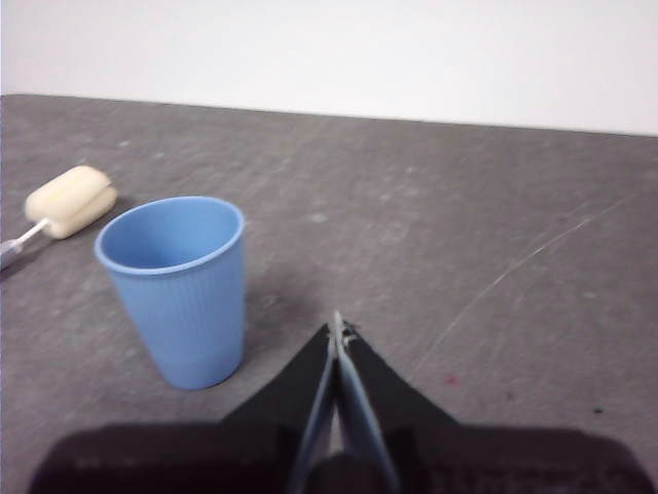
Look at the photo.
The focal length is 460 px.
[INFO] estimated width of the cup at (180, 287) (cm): 7
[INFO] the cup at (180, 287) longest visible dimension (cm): 12
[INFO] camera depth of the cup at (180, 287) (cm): 25
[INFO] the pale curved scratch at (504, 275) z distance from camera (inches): 16
